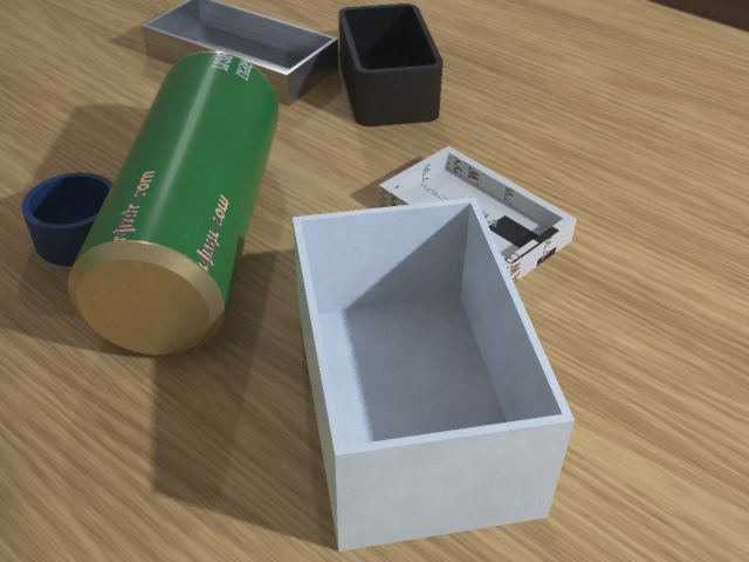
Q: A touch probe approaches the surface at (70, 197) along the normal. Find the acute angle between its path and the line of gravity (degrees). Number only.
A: 90
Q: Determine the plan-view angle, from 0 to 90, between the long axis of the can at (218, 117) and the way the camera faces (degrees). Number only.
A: 3
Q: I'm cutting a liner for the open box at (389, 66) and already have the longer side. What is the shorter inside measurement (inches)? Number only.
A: 1.4
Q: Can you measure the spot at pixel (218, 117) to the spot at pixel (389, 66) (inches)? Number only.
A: 6.0
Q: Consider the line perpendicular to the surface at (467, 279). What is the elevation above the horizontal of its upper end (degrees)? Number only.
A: 1
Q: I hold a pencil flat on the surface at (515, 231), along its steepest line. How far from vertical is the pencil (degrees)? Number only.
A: 90
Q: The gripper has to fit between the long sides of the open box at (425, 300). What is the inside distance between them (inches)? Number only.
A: 2.3
